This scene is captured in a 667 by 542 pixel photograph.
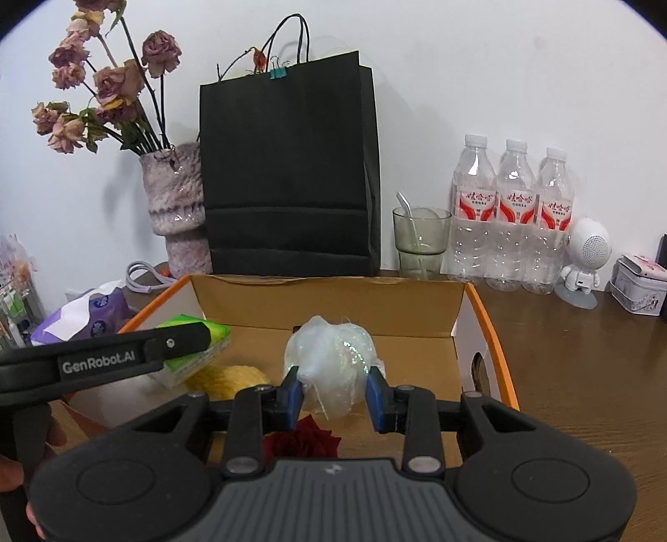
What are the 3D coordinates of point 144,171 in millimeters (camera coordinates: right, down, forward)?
(-317, -216, 412)

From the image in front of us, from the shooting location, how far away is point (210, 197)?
1.378ft

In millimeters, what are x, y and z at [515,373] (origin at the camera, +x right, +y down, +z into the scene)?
(187, 75, 275)

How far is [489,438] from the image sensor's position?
0.06 m

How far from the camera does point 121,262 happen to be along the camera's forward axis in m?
0.71

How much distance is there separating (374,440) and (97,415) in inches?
8.34

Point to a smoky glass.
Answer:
(420, 241)

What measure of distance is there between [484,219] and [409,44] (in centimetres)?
28.8

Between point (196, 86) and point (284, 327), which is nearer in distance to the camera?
point (284, 327)

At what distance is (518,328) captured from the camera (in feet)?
1.12

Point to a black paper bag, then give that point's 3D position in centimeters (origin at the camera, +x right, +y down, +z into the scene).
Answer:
[288, 166], at (-6.1, -17.4, 37.3)

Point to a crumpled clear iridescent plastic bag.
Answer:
(333,359)

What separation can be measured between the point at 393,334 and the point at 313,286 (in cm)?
10.3

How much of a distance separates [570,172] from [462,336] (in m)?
0.34

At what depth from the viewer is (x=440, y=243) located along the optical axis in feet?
1.34

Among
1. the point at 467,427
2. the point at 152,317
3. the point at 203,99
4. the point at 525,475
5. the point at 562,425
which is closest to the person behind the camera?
the point at 525,475

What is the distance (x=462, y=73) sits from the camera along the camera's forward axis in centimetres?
33.2

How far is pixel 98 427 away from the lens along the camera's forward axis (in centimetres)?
15.2

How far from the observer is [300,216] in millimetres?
398

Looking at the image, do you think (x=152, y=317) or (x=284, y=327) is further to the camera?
(x=284, y=327)

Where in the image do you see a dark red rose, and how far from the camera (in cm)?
(302, 441), 19.4 cm
